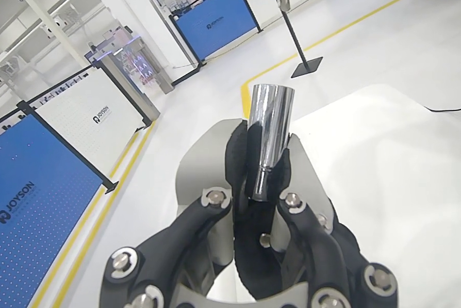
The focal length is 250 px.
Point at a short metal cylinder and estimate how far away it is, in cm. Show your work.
Location: (267, 136)
Edges: (260, 201), (273, 84)
Apparent span = √((273 − 260)² + (201 − 84)²) = 118 px
True span ≈ 5.1 cm
Depth = focal length × true span / apparent span = 250 × 5.1 / 118 = 10.8 cm
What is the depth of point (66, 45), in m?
4.965
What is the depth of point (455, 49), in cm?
156.2
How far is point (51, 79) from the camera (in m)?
5.274
